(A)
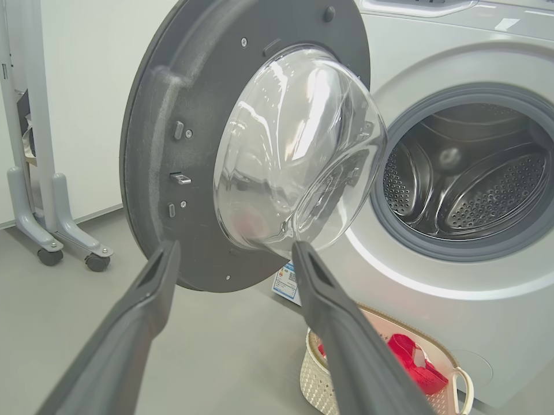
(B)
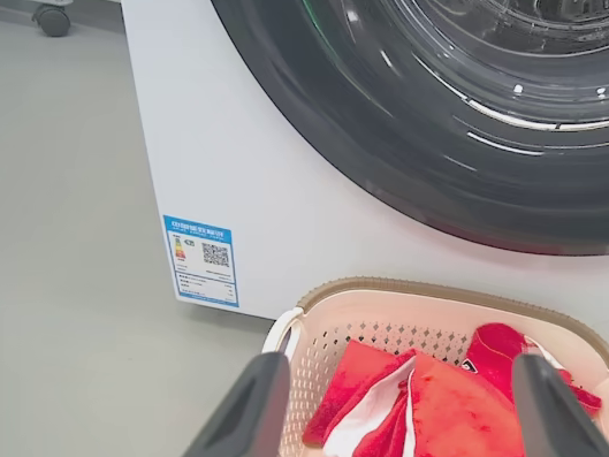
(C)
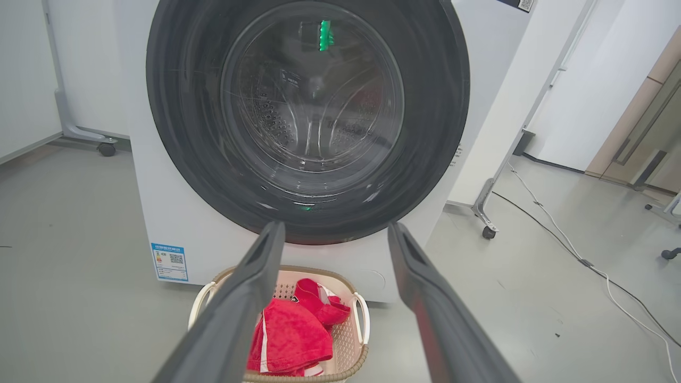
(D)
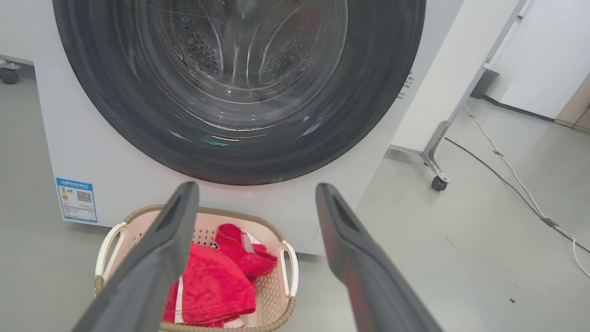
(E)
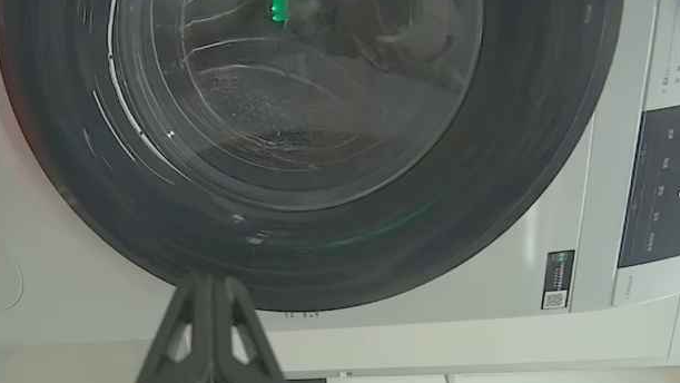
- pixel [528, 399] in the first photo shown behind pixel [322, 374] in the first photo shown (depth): 25.4 centimeters.
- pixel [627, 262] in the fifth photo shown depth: 48.9 centimeters.
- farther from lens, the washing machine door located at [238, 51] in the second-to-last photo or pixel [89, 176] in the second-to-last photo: Pixel [89, 176] in the second-to-last photo.
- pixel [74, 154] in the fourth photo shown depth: 42.0 centimeters.
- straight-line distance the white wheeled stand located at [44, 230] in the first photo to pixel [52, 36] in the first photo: 45.8 centimeters.
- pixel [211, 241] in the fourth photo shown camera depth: 48.8 centimeters.
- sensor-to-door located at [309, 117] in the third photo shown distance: 40.4 centimeters.
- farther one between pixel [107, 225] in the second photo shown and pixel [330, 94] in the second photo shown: Pixel [107, 225] in the second photo shown.
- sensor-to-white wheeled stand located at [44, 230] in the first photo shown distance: 63.8 centimeters.
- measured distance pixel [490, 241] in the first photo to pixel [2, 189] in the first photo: 107.2 centimeters.
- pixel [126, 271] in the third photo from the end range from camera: 51.6 centimeters.
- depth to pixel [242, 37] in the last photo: 41.9 centimeters.
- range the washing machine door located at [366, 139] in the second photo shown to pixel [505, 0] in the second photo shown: 12.1 centimeters.
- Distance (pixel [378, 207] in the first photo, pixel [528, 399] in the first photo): 61.6 centimeters.
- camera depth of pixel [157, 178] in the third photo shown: 40.4 centimeters.
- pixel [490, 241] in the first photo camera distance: 53.0 centimeters.
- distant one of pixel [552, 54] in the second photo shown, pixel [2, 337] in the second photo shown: Pixel [2, 337] in the second photo shown.
